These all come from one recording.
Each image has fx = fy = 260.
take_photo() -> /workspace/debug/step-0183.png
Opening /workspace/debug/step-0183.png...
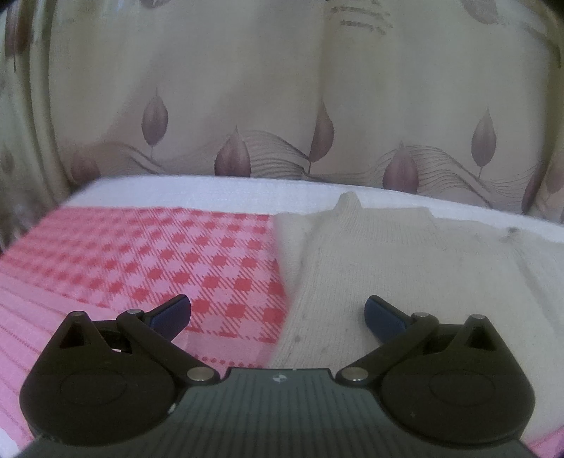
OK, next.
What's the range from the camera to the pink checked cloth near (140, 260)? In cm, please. Somewhere near 22.0 centimetres.
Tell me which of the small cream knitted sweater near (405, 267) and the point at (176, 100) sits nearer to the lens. The small cream knitted sweater near (405, 267) is the nearer one.
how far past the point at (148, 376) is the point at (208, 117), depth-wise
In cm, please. By about 30.3 centimetres.
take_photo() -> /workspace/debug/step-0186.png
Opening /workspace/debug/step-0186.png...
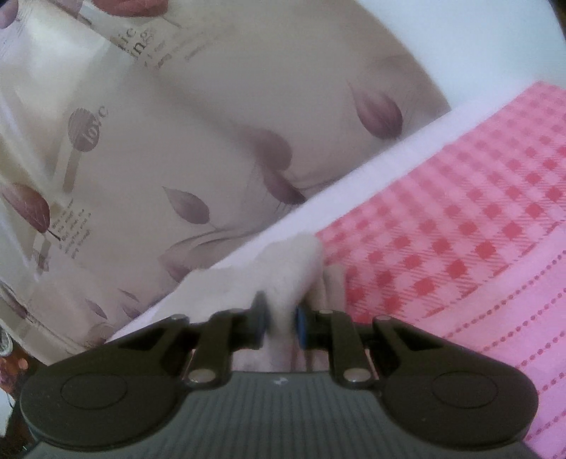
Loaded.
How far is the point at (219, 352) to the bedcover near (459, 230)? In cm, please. approx 18.6 centimetres
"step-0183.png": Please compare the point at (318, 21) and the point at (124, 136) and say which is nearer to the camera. The point at (318, 21), by the look of it.
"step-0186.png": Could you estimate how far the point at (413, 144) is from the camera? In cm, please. The point at (413, 144) sits about 28.2 centimetres away.
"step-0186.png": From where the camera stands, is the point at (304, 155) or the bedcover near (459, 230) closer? The bedcover near (459, 230), by the look of it.
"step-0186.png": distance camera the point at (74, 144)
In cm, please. The point at (74, 144) sits about 31.6 centimetres away.
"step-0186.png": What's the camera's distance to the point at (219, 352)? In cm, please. 6.5 centimetres.
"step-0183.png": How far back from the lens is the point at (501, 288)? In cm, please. Somewhere near 18.2 centimetres.
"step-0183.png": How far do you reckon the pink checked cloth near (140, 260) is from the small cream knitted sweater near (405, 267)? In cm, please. Best guess: 23.2 centimetres.
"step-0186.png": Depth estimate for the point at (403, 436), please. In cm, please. I'd estimate 3.3 centimetres.
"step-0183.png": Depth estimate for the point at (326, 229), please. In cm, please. Around 23.1 centimetres.
